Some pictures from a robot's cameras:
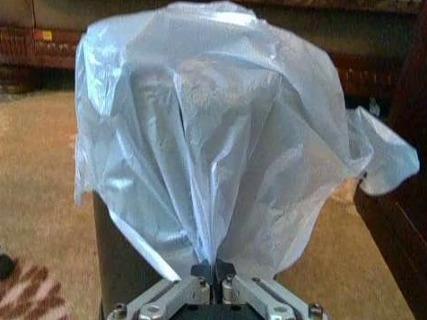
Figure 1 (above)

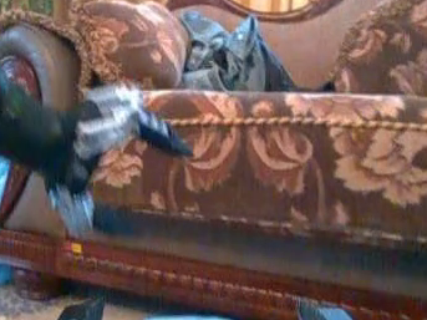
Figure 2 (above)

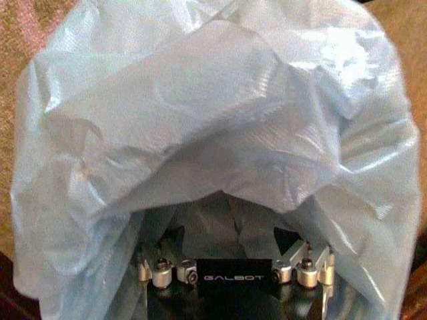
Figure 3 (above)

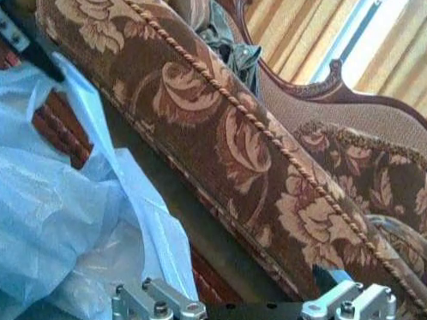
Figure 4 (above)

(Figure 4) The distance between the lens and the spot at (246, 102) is 629 millimeters.
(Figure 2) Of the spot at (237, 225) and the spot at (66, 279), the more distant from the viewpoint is the spot at (66, 279).
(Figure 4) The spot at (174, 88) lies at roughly 624 millimeters from the camera.
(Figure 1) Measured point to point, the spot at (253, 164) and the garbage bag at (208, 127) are 39 millimeters apart.
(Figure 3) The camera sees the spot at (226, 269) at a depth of 113 millimeters.
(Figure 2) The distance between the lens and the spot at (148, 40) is 1159 millimeters.
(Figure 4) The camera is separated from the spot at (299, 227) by 581 millimeters.
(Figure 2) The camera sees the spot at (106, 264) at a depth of 1053 millimeters.
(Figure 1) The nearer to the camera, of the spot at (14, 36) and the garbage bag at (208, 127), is the garbage bag at (208, 127).
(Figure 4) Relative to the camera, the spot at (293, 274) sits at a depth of 574 millimeters.
